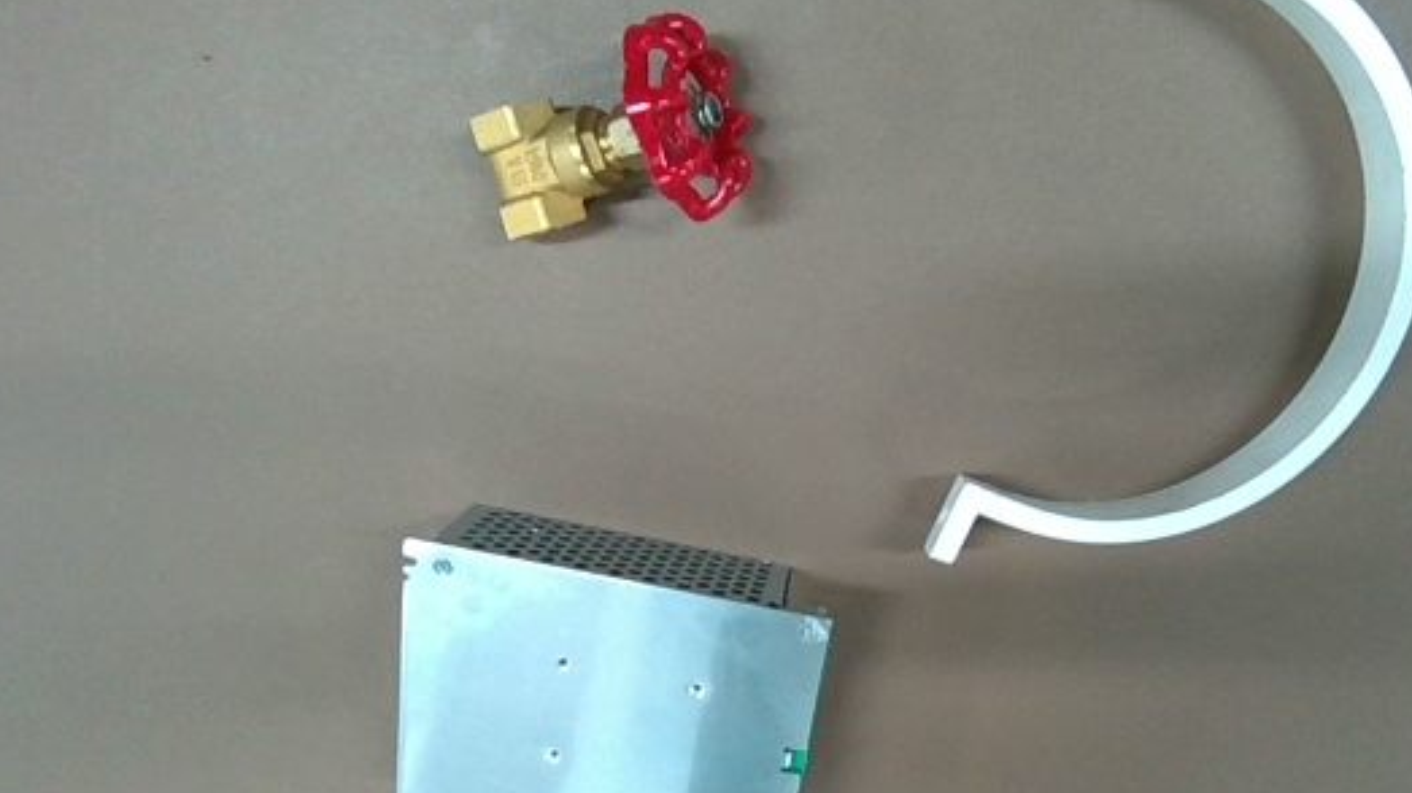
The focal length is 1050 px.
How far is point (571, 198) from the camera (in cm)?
29.2
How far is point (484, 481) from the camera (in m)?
0.344
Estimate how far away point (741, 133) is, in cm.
29.0
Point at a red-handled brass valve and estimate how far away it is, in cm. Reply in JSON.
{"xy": [673, 133], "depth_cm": 26.0}
